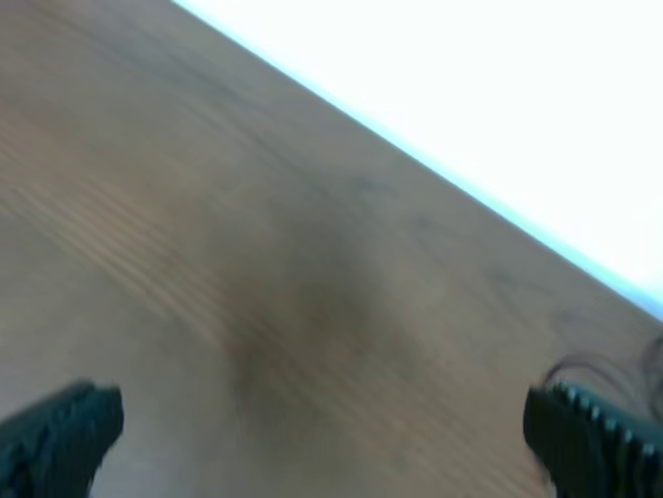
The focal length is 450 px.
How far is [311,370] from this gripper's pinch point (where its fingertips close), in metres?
0.316

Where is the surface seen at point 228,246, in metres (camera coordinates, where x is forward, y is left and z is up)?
(0.433, 0.099, 0.002)

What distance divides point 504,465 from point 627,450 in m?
0.404

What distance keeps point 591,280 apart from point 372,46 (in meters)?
0.412

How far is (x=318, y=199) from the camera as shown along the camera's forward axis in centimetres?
50.0

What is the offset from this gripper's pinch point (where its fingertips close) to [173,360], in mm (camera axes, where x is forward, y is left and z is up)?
(269, 127, -57)

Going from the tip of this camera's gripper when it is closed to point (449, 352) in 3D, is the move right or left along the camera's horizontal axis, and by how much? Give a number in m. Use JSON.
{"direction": "right", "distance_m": 0.123}

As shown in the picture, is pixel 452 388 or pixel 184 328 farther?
pixel 452 388

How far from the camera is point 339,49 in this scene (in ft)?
1.738

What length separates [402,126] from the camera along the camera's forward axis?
1.859ft

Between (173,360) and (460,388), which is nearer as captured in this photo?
(173,360)

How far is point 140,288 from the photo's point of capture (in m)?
0.384

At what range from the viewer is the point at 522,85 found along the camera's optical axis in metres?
0.468

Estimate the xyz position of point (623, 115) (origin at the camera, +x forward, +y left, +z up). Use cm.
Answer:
(44.6, -29.1, 13.3)

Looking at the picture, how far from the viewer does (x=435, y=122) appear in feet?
1.778

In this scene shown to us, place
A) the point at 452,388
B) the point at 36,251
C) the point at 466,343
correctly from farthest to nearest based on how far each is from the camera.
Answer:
the point at 466,343, the point at 452,388, the point at 36,251

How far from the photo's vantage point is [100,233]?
0.395 metres

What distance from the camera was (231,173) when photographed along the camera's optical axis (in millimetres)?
477

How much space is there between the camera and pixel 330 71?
1.822ft

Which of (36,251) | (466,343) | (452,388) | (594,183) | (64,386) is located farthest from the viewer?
(594,183)

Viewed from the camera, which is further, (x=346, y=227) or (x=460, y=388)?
(x=346, y=227)

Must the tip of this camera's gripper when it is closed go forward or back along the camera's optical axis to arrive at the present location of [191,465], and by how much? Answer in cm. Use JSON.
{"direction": "forward", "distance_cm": 23.7}

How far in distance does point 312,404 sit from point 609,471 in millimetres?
328

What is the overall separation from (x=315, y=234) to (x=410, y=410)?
19.7 cm

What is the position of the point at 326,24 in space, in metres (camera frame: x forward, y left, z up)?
(0.515, 0.006, 0.259)

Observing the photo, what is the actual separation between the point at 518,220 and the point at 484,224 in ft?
0.170

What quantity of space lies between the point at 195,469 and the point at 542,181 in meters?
0.475
